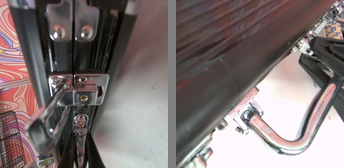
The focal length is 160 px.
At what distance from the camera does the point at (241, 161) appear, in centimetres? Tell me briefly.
Looks like 18.7 centimeters.
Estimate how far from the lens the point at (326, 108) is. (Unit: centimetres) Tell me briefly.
11.7 centimeters, roughly.
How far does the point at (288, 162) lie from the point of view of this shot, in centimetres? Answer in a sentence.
The depth is 24.4 centimeters.
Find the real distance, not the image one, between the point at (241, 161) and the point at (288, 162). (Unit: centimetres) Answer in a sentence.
It comes to 8.6 centimeters.
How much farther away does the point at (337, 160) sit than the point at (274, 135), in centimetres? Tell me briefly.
Roughly 24.1 centimeters.
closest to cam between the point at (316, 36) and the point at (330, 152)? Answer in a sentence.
The point at (316, 36) is nearer.
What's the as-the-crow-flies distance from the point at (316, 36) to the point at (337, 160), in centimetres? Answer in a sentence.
My estimate is 26.2 centimeters.
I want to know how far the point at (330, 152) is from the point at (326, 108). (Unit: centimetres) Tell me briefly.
Approximately 24.4 centimeters.
